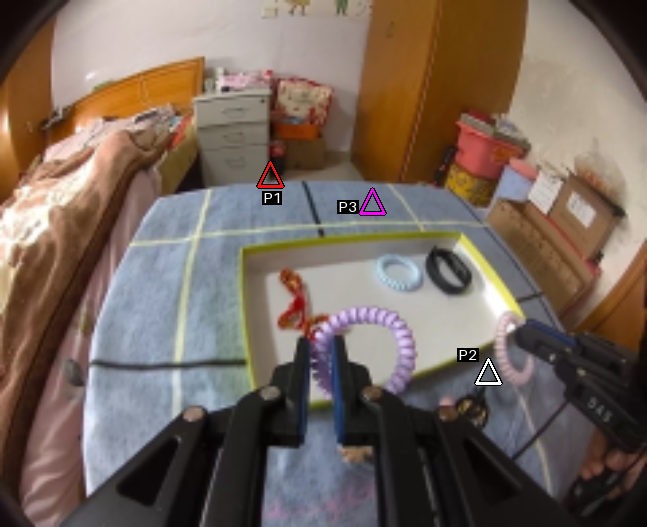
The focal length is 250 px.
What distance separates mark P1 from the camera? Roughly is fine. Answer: The camera is 143 centimeters from mark P1.
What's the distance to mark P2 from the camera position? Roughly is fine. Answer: Close to 19 centimeters.
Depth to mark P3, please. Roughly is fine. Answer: 37 centimeters from the camera.
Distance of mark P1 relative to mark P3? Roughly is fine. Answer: I get 125 centimeters.
